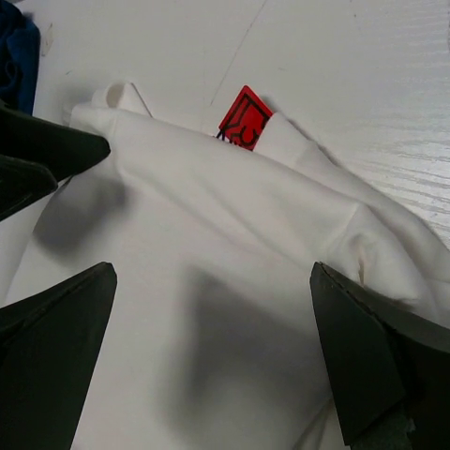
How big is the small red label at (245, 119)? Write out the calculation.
Real span ≈ 2.4 cm
Opposite edges: (233, 143), (258, 96)
Span in pixels = √((258 − 233)² + (143 − 96)²) = 53 px
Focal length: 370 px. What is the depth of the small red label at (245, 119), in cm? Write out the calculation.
Depth = focal length × real span ÷ span in pixels = 370 × 2.4 ÷ 53 = 16.8 cm
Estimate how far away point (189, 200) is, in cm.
20.2
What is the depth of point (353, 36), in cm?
14.9
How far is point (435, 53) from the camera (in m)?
0.128
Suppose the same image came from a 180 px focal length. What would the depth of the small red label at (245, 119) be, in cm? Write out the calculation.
Depth = focal length × real span ÷ span in pixels = 180 × 2.4 ÷ 53 = 8.2 cm
